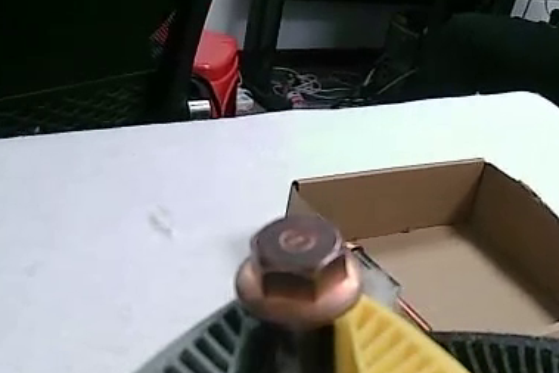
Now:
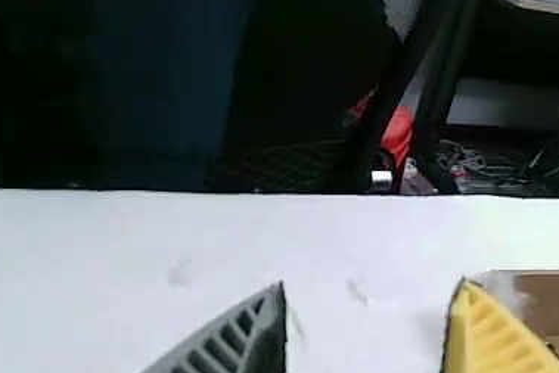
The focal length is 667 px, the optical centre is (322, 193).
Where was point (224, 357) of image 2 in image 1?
on the gripper
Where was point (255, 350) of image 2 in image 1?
on the gripper
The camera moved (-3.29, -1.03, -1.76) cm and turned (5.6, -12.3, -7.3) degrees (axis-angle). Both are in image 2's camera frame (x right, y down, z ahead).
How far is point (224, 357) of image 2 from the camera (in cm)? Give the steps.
In image 1: it moves with the camera, so can't triangulate
Estimated depth ~ 10.7 cm
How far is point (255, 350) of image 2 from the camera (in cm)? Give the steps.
In image 1: it moves with the camera, so can't triangulate
Estimated depth ~ 11.0 cm
